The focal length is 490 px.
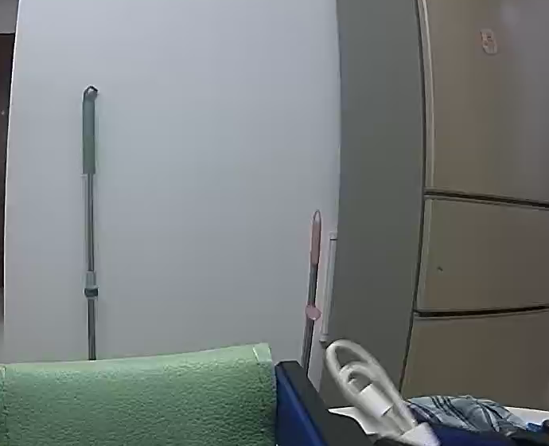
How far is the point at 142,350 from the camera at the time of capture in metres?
1.311

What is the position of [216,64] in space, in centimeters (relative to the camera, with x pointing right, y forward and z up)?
(-14.7, 133.3, 44.9)

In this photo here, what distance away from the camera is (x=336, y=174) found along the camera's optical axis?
4.793 feet

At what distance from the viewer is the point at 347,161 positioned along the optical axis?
4.596ft

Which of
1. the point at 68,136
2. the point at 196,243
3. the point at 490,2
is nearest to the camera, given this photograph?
the point at 490,2

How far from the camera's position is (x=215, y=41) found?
4.356 ft

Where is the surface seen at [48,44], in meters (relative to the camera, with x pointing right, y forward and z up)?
(-0.597, 1.182, 0.504)

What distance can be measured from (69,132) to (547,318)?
137.4 centimetres

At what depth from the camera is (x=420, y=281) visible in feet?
3.333

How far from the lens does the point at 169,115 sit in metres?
1.300

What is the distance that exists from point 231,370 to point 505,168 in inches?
43.27

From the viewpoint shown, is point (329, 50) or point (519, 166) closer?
point (519, 166)

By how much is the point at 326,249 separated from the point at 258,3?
752 millimetres

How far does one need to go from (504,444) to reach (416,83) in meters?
0.968

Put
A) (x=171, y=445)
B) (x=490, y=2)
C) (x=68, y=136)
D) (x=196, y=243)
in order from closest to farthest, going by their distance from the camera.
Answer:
(x=171, y=445)
(x=490, y=2)
(x=68, y=136)
(x=196, y=243)

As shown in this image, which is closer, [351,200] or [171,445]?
[171,445]

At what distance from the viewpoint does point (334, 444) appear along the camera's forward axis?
0.288 ft

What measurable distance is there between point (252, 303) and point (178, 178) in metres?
0.413

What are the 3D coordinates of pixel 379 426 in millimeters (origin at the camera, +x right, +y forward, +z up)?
(50, 196, -85)

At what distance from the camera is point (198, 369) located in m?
0.113

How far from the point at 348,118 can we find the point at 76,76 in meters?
0.771

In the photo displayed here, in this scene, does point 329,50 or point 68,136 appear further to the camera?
point 329,50

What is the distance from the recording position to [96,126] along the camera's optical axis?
1239 mm
